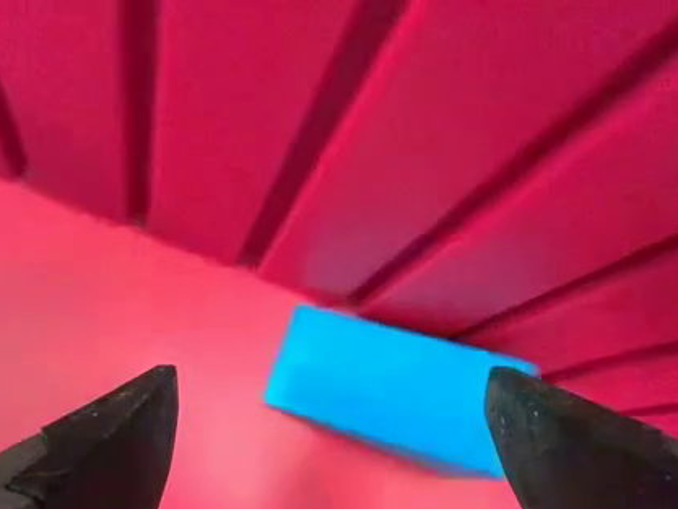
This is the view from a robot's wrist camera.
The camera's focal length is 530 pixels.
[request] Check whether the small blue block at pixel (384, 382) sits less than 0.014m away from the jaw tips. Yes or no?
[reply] No.
